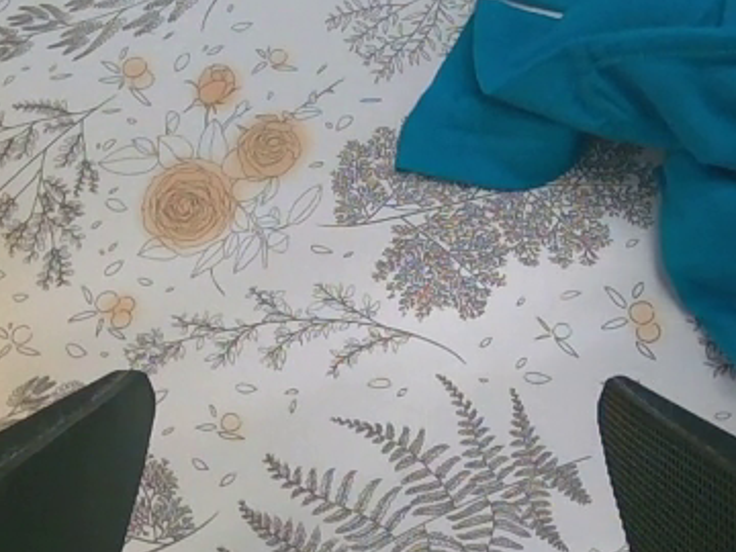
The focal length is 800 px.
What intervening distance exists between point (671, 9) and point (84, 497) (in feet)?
0.850

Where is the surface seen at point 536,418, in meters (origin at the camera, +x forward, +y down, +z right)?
(0.297, 0.053, 0.063)

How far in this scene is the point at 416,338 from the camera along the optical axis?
12.18 inches

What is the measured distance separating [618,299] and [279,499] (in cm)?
15.0

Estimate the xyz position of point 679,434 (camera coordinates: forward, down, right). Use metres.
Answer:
(0.110, 0.022, 0.043)

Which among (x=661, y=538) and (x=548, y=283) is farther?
(x=548, y=283)

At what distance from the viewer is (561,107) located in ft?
0.973

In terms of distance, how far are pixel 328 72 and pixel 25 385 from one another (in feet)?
0.586

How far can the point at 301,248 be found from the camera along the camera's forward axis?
0.324 meters

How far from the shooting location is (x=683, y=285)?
297 mm

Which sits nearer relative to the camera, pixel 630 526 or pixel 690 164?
pixel 630 526

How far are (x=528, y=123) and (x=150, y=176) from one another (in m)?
0.157

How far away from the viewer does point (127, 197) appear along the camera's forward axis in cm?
33.7

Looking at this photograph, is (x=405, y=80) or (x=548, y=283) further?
(x=405, y=80)

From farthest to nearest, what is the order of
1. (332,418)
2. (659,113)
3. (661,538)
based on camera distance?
(332,418), (659,113), (661,538)

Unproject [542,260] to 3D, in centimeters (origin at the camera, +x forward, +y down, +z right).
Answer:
(31.5, -0.6, 6.9)

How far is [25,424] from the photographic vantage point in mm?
114

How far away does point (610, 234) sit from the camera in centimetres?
31.6

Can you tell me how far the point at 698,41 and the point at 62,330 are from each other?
258 millimetres

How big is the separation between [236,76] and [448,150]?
99 millimetres

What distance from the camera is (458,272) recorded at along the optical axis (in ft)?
1.037

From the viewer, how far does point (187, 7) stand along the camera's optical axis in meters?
0.363

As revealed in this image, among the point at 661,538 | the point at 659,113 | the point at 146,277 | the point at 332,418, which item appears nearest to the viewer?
the point at 661,538
